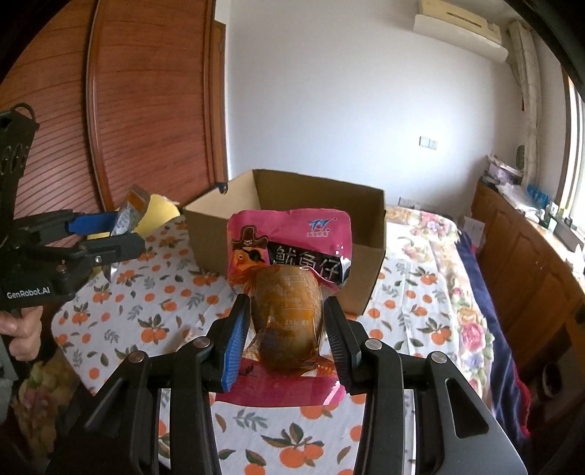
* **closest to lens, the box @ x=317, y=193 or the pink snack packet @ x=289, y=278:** the pink snack packet
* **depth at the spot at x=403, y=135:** 157.4 centimetres
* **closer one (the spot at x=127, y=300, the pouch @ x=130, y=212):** the pouch @ x=130, y=212
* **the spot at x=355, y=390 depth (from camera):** 6.2 centimetres
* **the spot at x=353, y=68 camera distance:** 141.5 centimetres
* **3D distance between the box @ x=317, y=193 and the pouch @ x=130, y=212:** 39.7 centimetres
